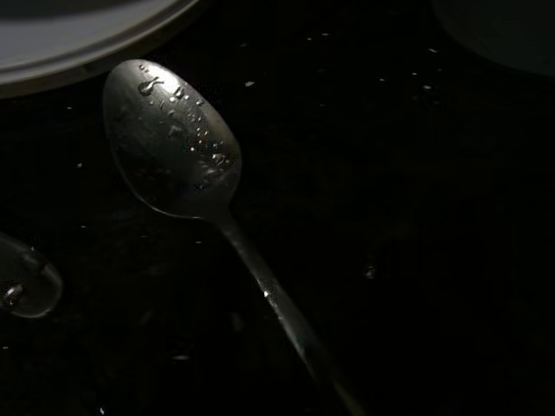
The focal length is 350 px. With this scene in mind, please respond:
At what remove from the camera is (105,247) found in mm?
128

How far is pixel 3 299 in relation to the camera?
0.389 ft

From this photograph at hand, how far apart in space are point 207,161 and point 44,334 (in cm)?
7.8

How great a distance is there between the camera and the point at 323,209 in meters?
0.120

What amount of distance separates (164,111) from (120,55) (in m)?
0.078

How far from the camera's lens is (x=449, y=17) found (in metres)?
0.178

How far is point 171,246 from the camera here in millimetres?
110

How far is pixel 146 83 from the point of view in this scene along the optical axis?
12.3cm

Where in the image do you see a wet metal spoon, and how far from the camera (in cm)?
(174,144), 11.9 cm

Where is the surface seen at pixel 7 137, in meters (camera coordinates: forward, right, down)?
(0.158, -0.122, -0.032)

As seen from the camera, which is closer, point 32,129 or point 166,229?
point 166,229

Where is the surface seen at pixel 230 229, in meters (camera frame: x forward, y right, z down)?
(0.110, -0.015, 0.007)

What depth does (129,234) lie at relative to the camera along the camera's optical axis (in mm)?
123

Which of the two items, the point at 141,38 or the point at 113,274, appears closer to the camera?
the point at 113,274

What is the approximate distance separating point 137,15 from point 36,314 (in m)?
0.145

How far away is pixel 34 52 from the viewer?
0.535 ft

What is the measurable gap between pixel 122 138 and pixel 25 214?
0.057 m
